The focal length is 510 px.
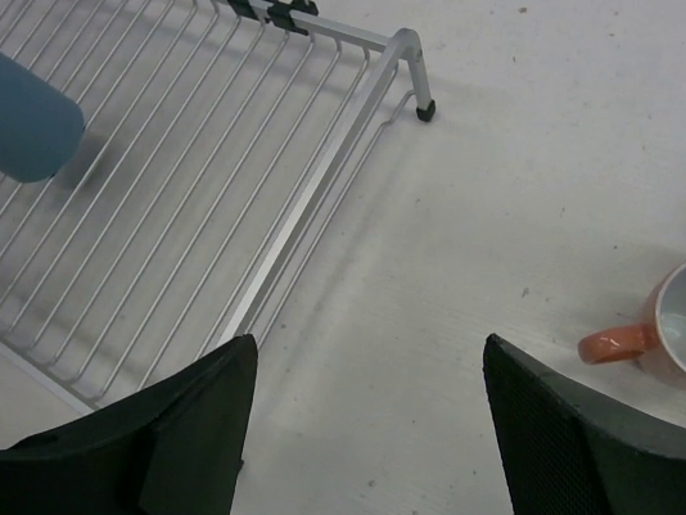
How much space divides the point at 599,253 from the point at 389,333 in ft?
0.494

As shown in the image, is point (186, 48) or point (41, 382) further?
point (186, 48)

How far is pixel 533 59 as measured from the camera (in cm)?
38.3

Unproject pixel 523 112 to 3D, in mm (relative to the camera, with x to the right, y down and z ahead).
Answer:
(135, -108, 372)

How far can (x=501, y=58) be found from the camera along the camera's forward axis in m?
0.391

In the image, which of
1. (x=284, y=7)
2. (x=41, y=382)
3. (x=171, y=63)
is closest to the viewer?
(x=41, y=382)

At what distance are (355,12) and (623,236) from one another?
0.946ft

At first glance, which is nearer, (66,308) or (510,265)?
(510,265)

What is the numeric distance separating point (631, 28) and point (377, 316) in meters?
0.290

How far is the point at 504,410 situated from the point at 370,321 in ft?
0.767

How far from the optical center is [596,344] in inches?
9.87

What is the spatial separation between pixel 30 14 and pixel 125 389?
1.364ft

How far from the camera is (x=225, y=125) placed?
0.437 metres

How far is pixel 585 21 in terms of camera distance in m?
0.383

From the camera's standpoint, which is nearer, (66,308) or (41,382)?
(41,382)

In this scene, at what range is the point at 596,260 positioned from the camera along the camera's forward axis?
32.7 centimetres

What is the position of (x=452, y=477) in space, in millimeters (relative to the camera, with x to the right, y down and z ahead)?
(69, 138, 310)

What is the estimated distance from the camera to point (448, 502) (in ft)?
1.002

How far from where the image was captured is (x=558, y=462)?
0.088 meters

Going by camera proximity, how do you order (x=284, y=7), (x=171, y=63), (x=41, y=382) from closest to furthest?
(x=41, y=382) → (x=284, y=7) → (x=171, y=63)

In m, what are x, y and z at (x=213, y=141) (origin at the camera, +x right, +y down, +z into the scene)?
(-0.108, -0.097, 0.434)

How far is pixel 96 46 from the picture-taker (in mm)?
504

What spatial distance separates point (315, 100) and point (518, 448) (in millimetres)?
362
